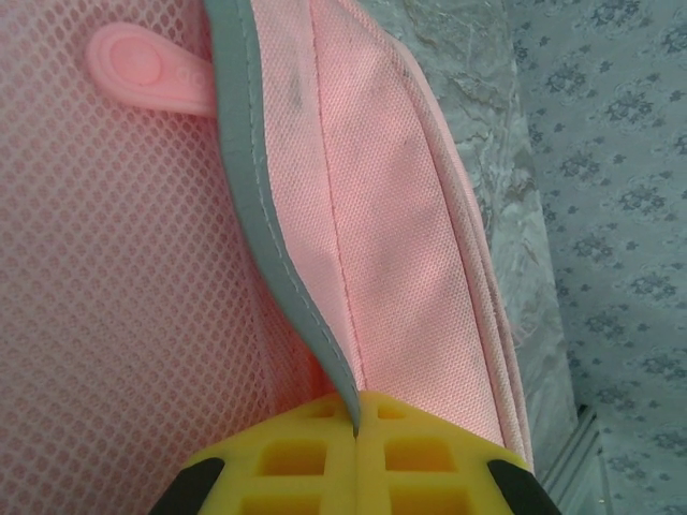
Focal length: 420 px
Which of these is closer to the viewer: pixel [462, 275] or pixel [592, 247]? Answer in JSON.
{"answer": "pixel [462, 275]"}
Which of these is closer to the viewer: pixel [451, 111] or pixel [378, 427]? Answer in JSON.
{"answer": "pixel [378, 427]"}
Which of these is closer to the viewer: pixel [315, 457] or pixel [584, 58]? Answer in JSON.
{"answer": "pixel [315, 457]"}
In this picture, how far from the camera is pixel [569, 281]? (Unit: cm) Answer in JSON.
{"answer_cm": 61.7}
what is distance between pixel [584, 58] and pixel [569, 281]
(Unit: cm) Answer in JSON.
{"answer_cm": 30.3}
